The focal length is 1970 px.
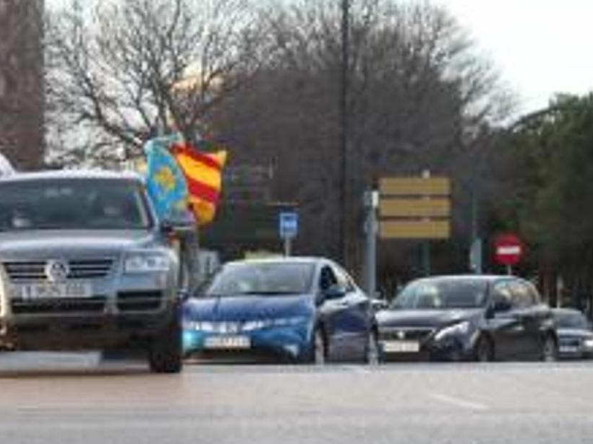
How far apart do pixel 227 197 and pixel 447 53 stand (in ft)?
56.3

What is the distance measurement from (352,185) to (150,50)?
11413 millimetres

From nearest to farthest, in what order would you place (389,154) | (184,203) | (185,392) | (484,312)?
(185,392) < (484,312) < (184,203) < (389,154)

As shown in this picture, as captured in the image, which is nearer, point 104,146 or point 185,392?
point 185,392

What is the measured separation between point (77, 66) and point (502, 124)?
26264 mm

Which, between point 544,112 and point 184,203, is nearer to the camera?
point 184,203

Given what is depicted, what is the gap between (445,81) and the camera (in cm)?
7402

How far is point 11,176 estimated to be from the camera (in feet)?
63.4

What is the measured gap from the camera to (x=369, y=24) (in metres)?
71.0

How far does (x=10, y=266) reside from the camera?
57.5 ft

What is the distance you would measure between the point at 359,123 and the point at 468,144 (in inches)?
370

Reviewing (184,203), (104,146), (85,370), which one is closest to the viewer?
(85,370)

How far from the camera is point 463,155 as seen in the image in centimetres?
7460

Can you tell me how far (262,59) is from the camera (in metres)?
62.2

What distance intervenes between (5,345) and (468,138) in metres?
59.2

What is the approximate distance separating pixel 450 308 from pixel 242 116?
33985 millimetres

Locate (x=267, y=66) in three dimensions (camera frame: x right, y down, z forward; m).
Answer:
(-0.91, -4.98, 62.75)

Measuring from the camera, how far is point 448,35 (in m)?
75.4

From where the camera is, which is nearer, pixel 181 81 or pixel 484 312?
pixel 484 312

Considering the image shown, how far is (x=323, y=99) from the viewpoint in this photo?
66657mm

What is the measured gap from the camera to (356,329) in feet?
81.6

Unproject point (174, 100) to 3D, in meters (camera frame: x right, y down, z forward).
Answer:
(-3.63, -3.61, 58.51)

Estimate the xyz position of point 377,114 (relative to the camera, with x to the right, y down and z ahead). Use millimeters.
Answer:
(2820, -3769, 68782)
